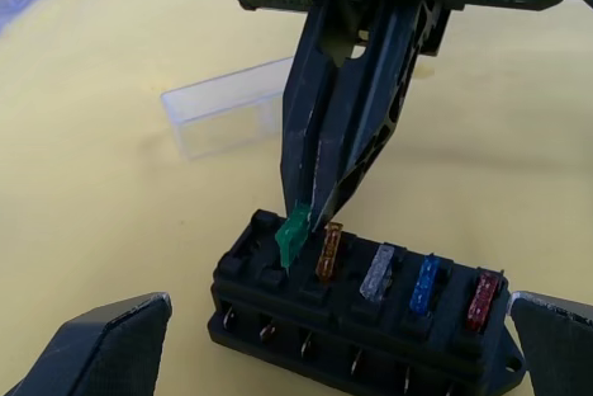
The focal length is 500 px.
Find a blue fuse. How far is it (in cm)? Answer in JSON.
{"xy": [421, 298], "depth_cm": 15.0}
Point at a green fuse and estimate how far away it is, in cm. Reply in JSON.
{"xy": [290, 237], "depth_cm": 16.5}
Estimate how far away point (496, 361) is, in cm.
15.5
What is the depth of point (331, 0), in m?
0.155
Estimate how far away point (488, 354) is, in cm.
14.3
